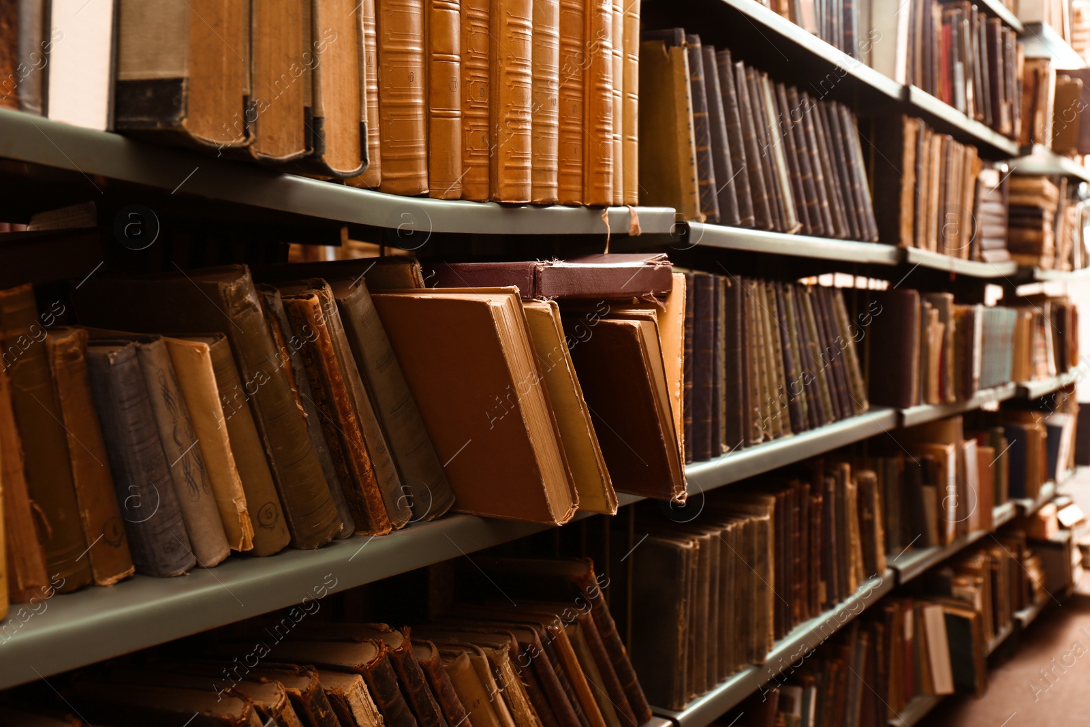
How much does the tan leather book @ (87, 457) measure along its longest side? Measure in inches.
8.7
